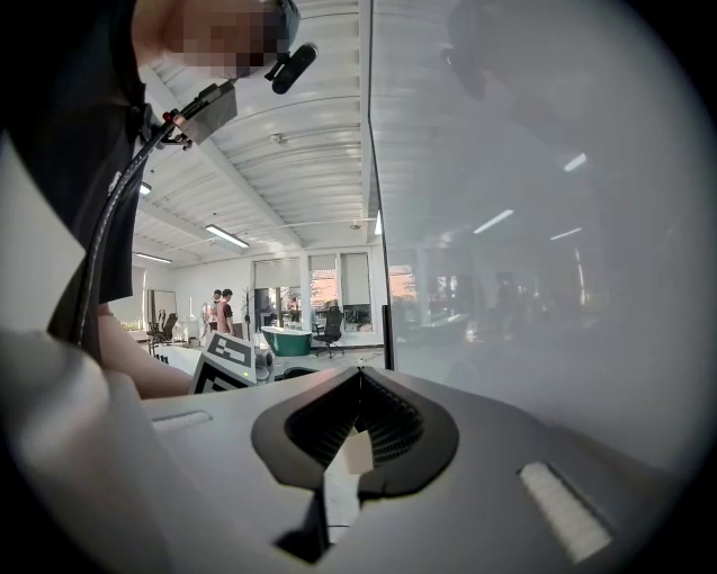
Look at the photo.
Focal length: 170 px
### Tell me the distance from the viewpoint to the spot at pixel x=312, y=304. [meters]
I'd say 3.473 m.

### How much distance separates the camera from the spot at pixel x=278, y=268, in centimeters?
About 345.5 cm from the camera.

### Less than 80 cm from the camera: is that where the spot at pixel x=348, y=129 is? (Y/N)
N.

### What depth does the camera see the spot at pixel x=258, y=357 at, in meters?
The camera is 0.197 m from the spot at pixel x=258, y=357.

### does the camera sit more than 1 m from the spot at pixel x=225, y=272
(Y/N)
Y.

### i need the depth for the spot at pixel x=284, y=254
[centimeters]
Estimated at 344.7 cm.

